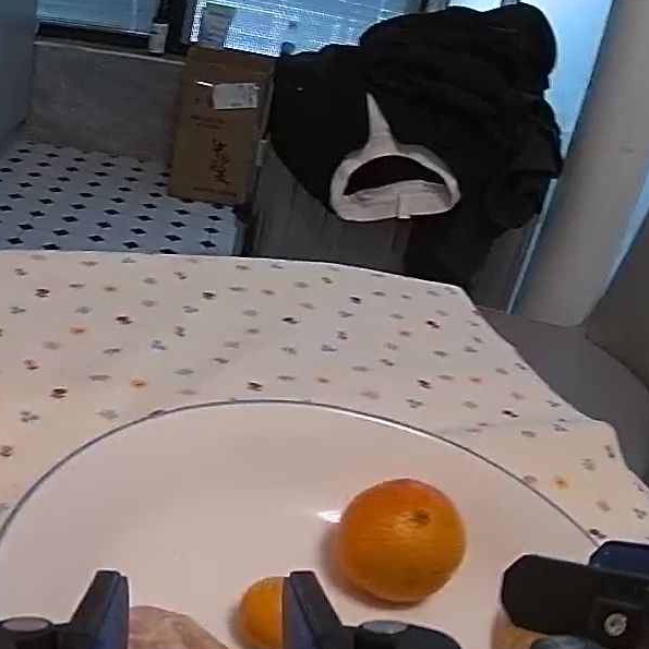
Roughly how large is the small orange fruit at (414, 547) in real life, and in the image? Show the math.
True size ≈ 4.3 cm
Opposite edges: (342, 513), (458, 568)
Size in pixels = √((458 - 342)² + (568 - 513)²) = 128 px
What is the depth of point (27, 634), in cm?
10.7
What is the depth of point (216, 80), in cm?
227.9
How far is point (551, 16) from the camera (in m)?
1.36
